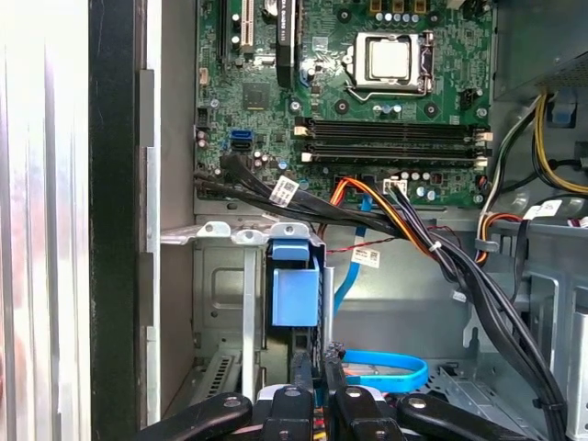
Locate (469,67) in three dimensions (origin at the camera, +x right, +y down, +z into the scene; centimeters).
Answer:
(14.8, -13.3, 30.2)

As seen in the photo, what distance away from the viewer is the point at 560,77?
10.10 inches

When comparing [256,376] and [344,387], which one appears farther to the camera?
[256,376]

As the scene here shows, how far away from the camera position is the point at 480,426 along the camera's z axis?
0.308 feet

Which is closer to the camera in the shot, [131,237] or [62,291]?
[131,237]

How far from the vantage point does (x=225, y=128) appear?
0.978ft

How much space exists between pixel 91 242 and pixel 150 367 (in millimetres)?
59

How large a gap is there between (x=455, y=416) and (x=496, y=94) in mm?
297

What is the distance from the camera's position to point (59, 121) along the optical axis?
312mm

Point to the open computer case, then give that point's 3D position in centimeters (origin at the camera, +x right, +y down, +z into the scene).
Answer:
(118, 231), at (-7.0, 0.2, 14.6)

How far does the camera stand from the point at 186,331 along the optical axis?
287 millimetres

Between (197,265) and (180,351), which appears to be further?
(197,265)

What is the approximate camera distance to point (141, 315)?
0.153m

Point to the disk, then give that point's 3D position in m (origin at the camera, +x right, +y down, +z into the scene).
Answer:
[294, 294], at (0.001, 0.031, 0.166)

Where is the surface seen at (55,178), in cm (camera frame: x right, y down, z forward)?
(-20.7, -4.1, 31.4)

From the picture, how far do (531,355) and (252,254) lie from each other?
0.575ft

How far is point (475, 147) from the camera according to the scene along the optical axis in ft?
0.976

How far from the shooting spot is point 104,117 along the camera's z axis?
14.4 centimetres

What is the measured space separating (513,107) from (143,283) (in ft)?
1.072
